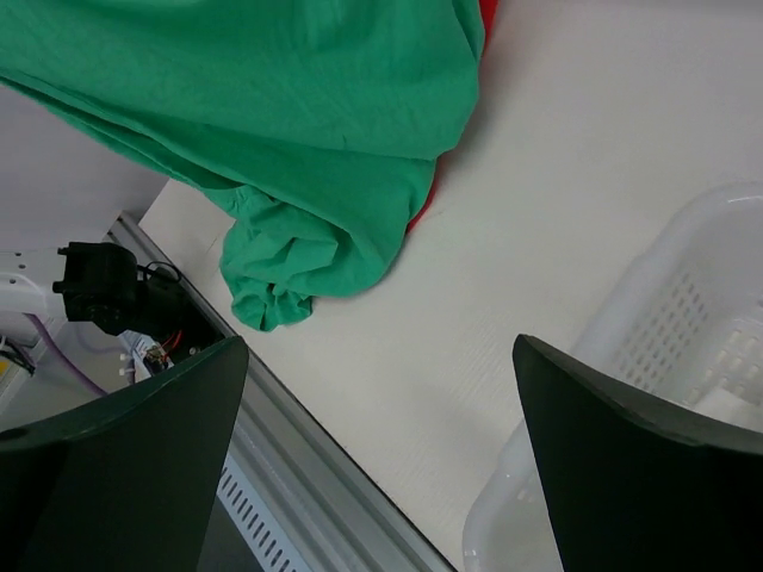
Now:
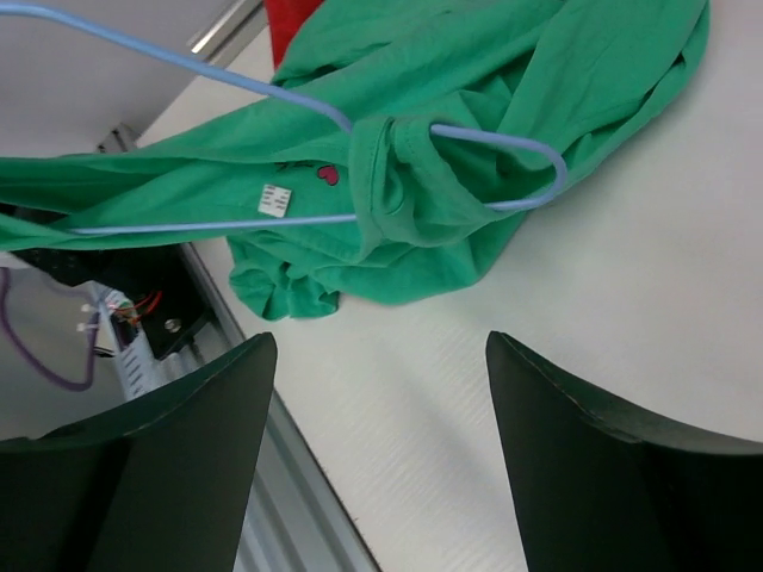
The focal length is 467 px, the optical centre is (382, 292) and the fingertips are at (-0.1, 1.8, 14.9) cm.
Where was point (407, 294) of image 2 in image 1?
[354, 288]
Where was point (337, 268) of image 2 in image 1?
[302, 276]
